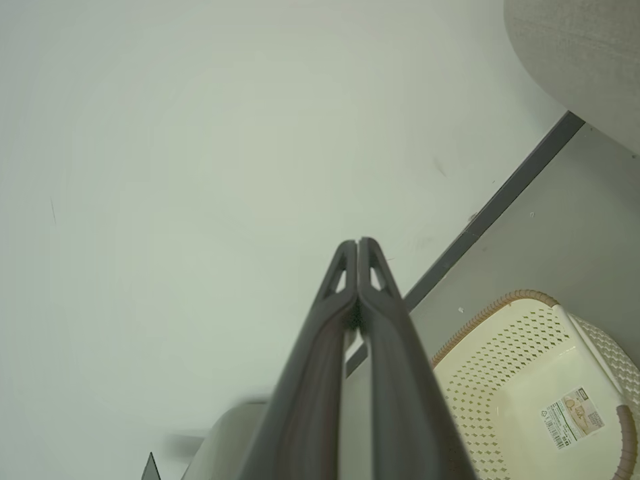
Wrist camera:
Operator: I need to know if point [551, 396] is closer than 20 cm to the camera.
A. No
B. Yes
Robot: A.
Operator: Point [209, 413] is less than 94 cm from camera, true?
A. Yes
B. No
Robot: B.
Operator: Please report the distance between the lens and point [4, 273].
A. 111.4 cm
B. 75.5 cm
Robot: B.
